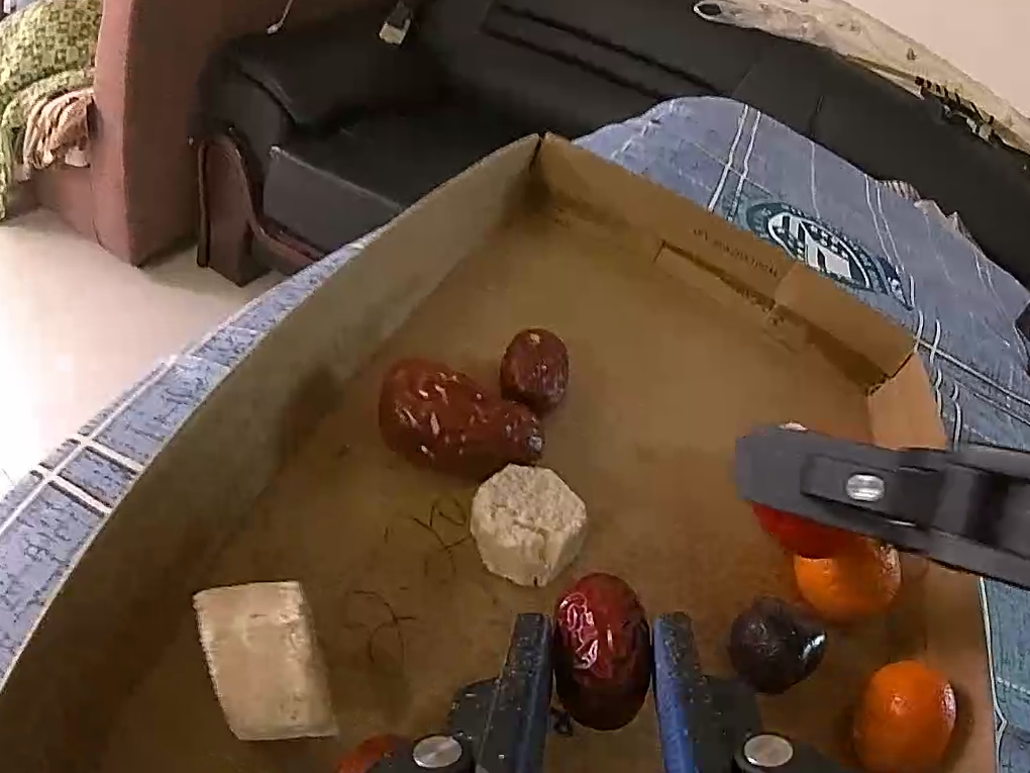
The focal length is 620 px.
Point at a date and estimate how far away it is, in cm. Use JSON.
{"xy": [602, 649], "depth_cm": 10.8}
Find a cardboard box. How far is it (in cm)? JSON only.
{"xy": [324, 315], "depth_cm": 14.4}
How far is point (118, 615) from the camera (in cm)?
9.0
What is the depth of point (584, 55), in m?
1.17
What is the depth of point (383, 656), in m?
0.12
